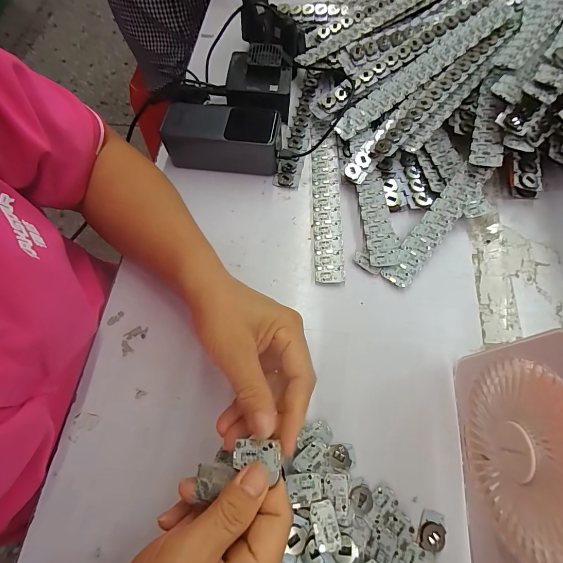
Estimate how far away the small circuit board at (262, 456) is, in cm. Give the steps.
Edges: (232, 463), (281, 463)
Actual size ≈ 3.1 cm
Apparent size = 281 - 232 = 49 px
Focal length ≈ 310 px
Depth = focal length × actual size / apparent size = 310 × 3.1 / 49 = 19.6 cm
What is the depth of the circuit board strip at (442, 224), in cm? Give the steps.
Edges: (480, 167), (392, 283)
Actual size ≈ 15.0 cm
Apparent size = √((480 - 392)² + (283 - 167)²) = 146 px
Depth = focal length × actual size / apparent size = 310 × 15.0 / 146 = 31.8 cm
